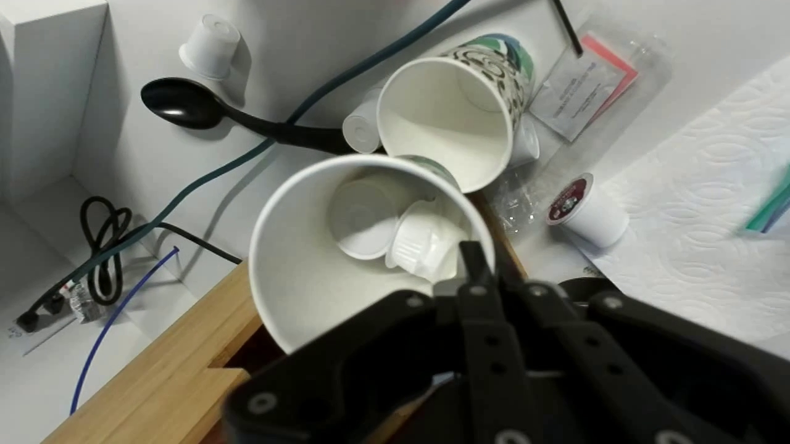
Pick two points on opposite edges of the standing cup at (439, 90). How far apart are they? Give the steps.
True size: about 7.6 cm
Edges: (398, 69), (516, 129)
Apparent size = sqrt((516 - 398)^2 + (129 - 69)^2) = 132 px
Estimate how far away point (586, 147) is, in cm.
35.1
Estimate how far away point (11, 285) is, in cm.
74.2
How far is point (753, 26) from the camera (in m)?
0.266
